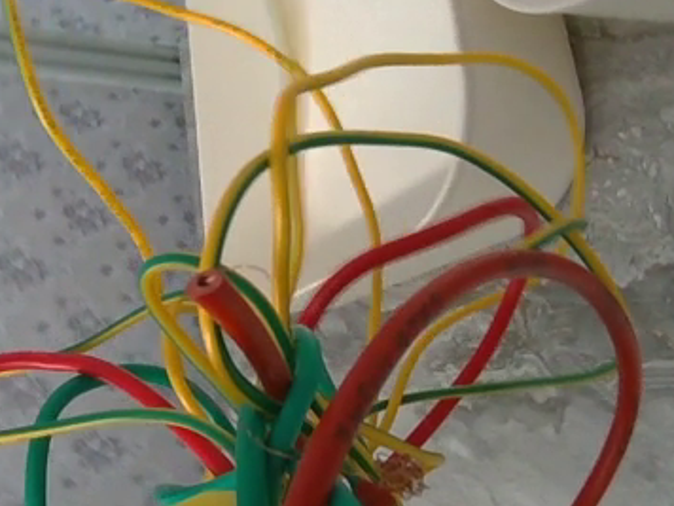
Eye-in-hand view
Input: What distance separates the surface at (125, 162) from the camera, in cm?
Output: About 77.5 centimetres
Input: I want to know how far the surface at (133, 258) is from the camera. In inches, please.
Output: About 29.3 inches
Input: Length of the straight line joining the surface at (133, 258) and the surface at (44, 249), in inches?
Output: About 3.5 inches
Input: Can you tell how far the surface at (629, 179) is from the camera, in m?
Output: About 0.303 metres
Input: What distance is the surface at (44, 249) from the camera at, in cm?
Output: About 70.0 centimetres
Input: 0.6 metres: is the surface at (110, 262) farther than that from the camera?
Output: Yes
